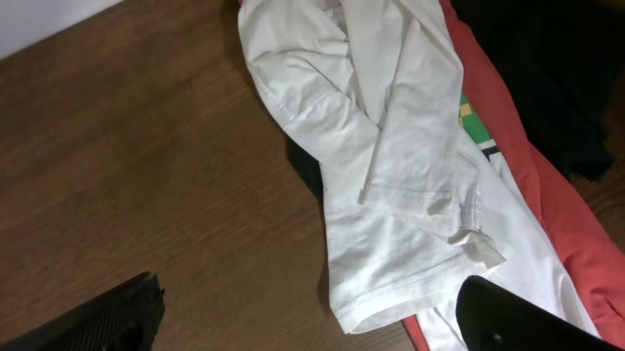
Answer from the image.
Give the depth of the red garment near (547, 224) relative to the camera. Measure in cm.
Answer:
around 26.8 centimetres
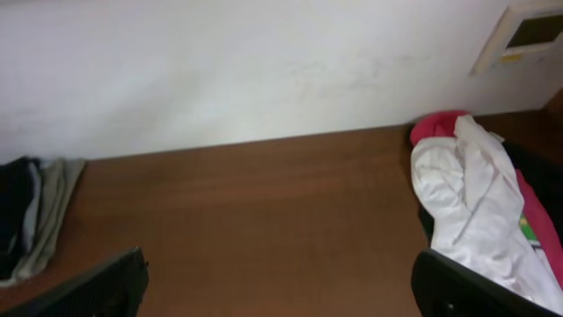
Give the depth of the white garment near (465, 202) relative to the camera. Measure in cm.
Answer:
around 51.1 centimetres
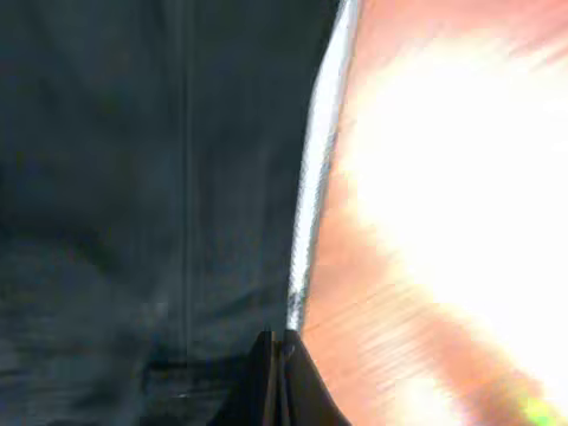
Give the depth of the silvery strip near (317, 155) relative to the camera. Measure in cm.
Answer:
around 16.1 centimetres
